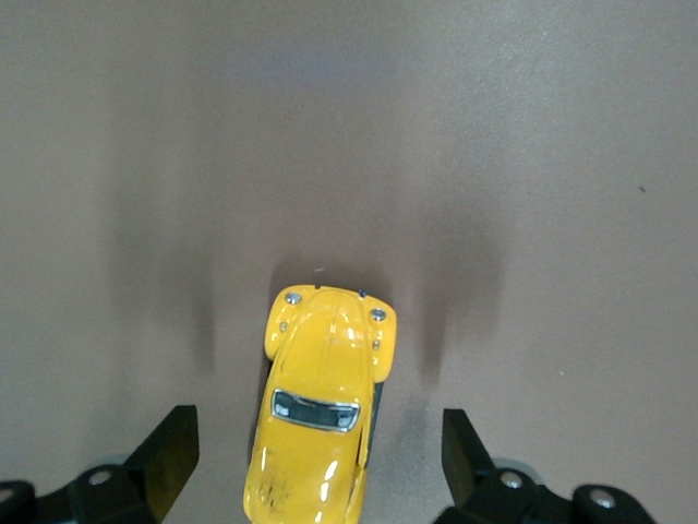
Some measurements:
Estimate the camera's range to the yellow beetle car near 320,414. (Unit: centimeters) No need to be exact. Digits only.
14
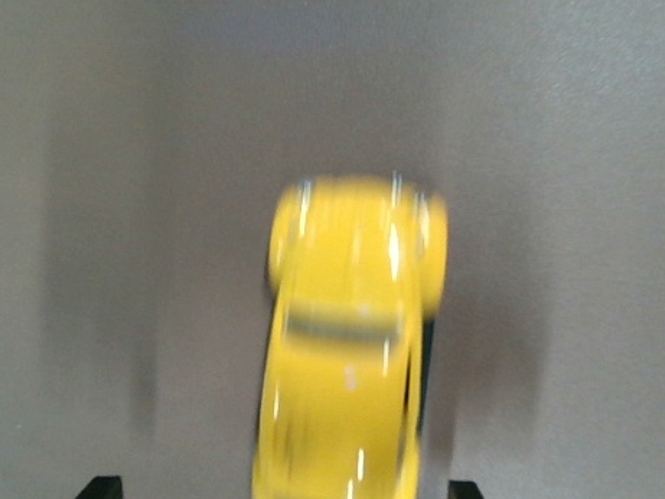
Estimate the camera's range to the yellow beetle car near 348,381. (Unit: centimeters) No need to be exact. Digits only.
13
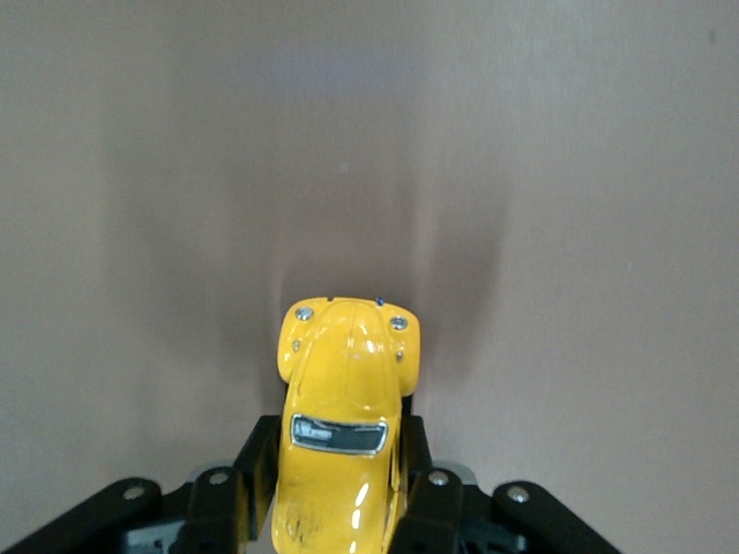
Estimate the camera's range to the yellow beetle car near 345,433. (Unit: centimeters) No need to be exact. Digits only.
14
